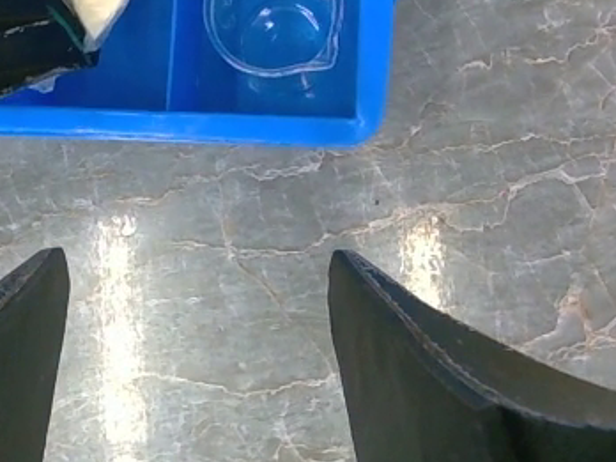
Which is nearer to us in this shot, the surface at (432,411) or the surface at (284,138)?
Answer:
the surface at (432,411)
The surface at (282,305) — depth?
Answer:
35.9 cm
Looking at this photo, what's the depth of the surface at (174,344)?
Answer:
36.3 cm
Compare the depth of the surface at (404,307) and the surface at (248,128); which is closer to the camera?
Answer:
the surface at (404,307)
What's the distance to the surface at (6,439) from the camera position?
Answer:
10.1 cm
